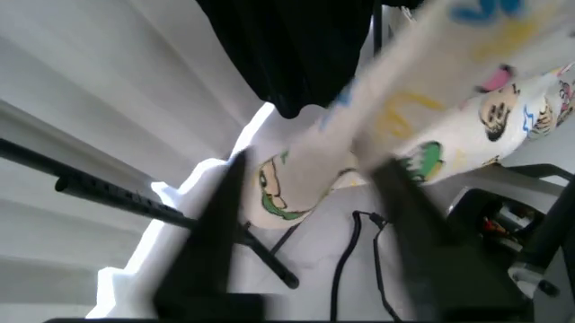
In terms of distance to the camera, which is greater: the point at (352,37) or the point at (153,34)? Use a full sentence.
Seen from the camera, of the point at (352,37) and the point at (153,34) the further one is the point at (153,34).
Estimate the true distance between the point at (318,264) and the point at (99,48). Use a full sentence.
A straight line from the point at (318,264) to the point at (99,48) would be 86.5 centimetres long.
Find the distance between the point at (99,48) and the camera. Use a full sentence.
The point at (99,48) is at a depth of 63.6 centimetres.
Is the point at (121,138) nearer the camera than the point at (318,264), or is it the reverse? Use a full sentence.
The point at (121,138) and the point at (318,264) differ in depth, and the closer of them is the point at (121,138).
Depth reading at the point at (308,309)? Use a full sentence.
In camera coordinates, the point at (308,309) has a depth of 93.7 centimetres.
